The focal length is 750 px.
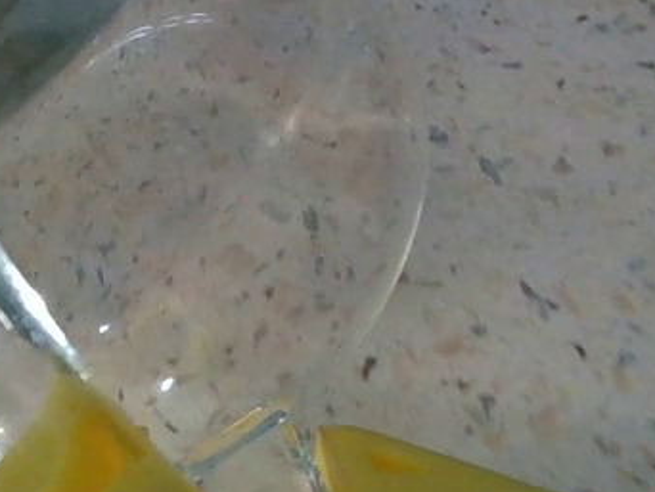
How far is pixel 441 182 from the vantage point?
0.127 m

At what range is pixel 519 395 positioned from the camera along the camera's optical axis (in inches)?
4.22

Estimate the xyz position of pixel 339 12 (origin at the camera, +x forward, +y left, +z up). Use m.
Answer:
(0.154, -0.003, 0.049)

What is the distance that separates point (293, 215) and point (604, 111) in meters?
0.053

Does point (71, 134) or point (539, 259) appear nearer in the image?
point (539, 259)

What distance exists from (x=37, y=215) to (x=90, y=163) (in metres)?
0.016

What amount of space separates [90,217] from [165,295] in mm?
30

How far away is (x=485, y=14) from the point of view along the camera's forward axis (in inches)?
5.53

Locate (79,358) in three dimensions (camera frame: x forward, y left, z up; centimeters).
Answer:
(13.6, 4.6, -2.1)

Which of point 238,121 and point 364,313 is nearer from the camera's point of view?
point 364,313

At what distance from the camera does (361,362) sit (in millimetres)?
117

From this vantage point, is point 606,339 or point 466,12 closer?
point 606,339

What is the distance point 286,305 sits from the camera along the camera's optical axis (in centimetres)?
12.6

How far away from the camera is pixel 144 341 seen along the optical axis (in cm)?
13.3

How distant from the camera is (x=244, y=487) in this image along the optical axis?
11.5 cm

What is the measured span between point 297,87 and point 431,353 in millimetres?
62

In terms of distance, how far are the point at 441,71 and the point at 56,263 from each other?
0.278 ft

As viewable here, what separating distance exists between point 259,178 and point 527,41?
0.175 feet

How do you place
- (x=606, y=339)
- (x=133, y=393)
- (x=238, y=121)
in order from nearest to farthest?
(x=606, y=339) < (x=133, y=393) < (x=238, y=121)

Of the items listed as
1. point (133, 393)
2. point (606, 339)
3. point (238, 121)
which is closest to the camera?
point (606, 339)

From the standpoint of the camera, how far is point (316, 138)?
0.461ft

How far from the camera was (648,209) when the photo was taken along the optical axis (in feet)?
0.372

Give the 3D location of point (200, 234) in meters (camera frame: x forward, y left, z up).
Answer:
(0.140, 0.024, 0.002)
